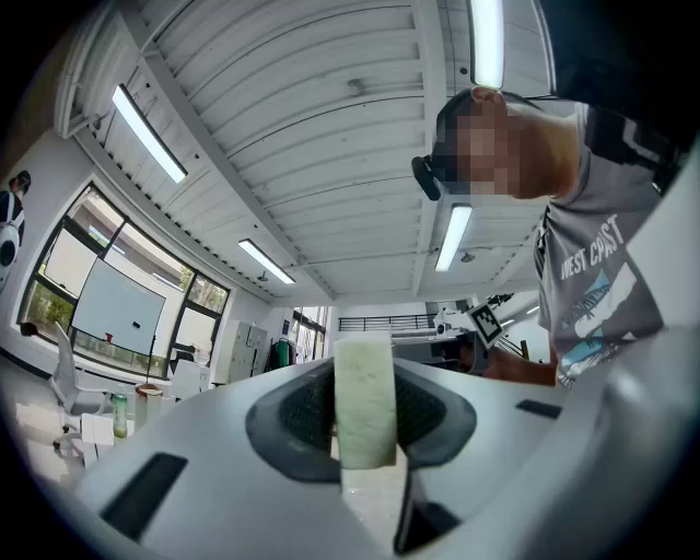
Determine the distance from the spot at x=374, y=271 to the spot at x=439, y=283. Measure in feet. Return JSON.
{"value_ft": 5.1}
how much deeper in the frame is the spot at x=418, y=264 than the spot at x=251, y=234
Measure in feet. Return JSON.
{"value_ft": 1.2}
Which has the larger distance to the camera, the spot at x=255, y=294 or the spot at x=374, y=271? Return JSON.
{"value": "spot at x=255, y=294"}
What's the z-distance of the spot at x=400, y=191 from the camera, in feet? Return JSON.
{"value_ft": 5.3}
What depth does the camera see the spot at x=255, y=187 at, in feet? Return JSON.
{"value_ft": 5.1}
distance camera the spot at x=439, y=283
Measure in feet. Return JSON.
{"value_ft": 11.2}
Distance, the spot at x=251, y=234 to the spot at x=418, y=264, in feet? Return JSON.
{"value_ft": 8.9}
